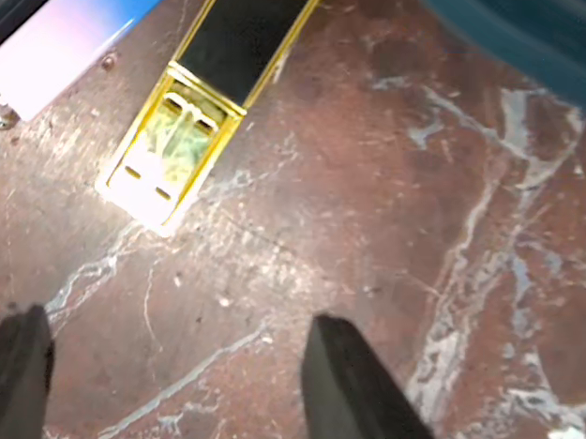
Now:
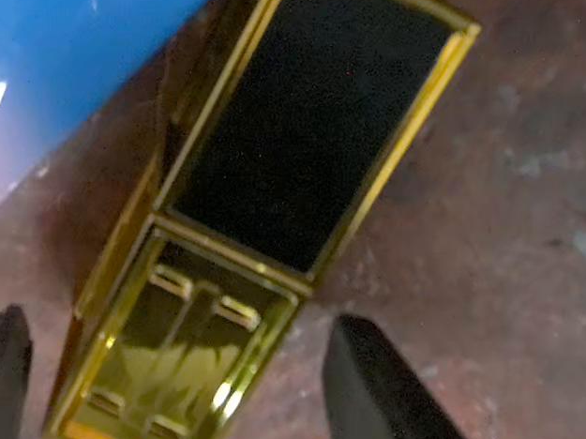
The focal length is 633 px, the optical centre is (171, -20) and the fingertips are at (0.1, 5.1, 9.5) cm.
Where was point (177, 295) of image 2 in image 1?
[177, 110]
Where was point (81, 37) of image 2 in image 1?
out of view
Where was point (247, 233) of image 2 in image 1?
[213, 79]
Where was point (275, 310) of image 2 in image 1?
[226, 124]
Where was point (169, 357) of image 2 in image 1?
[169, 145]
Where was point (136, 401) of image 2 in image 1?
[149, 171]
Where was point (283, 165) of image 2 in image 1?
[233, 45]
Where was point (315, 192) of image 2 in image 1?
[249, 60]
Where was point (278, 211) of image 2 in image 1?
[229, 69]
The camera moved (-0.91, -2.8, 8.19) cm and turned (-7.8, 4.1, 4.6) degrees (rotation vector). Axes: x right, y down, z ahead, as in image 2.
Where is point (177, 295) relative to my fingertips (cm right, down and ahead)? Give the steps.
In image 1: (177, 110)
Lens distortion: small
Corrected for the turn = (177, 110) rotated by (7.8, -4.1, -4.6) degrees = (139, 23)
Shift in y = 23 - 295 = -272 px
Pixels from centre = 23 - (-20) = 43 px
Depth = (focal length * move down - pixels from centre * move ahead) / shift = (633 * (-2.8) - 43 * 8.19) / (-272) = (-1772.4 - 352.17) / (-272) = -2124.57 / (-272) = 7.8 cm
Right of the camera ≈ 0.1 cm
Down from the camera ≈ 3.6 cm
Offset = (right, down, depth) - fingertips = (0.1, 3.6, 7.8) - (0.1, 5.1, 9.5) = (0.0, -1.5, -1.7) cm
Would the fingertips close on that exact spot? no
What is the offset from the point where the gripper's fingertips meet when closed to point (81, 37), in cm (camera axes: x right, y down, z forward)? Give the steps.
In image 1: out of view, so can't triangulate
Depth by eye ≈ 7.5 cm
Right of the camera = (x - centre x) * depth / focal length = (81 - 171) * 7.5 / 633 = -1.1 cm
Down from the camera = (y - centre y) * depth / focal length = (37 - (-20)) * 7.5 / 633 = 0.7 cm
Offset = (right, down, depth) - fingertips = (-1.1, 0.7, 7.5) - (0.1, 5.1, 9.5) = (-1.2, -4.4, -2.0) cm
Would the fingertips close on that exact spot? no
